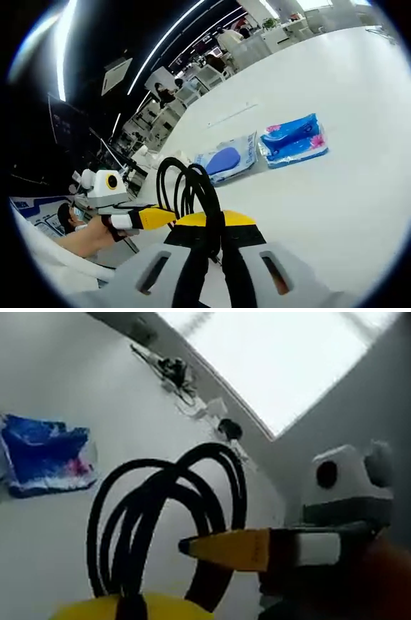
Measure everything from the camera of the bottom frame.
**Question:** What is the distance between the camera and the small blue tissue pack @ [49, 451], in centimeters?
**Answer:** approximately 29.8 centimeters

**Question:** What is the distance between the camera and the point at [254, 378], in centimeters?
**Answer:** approximately 223.5 centimeters

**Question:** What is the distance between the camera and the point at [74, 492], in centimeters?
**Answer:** approximately 31.8 centimeters

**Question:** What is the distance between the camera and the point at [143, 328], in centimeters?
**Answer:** approximately 241.5 centimeters

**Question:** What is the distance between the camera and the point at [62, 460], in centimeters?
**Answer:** approximately 32.5 centimeters

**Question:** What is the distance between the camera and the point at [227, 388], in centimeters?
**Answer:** approximately 228.0 centimeters

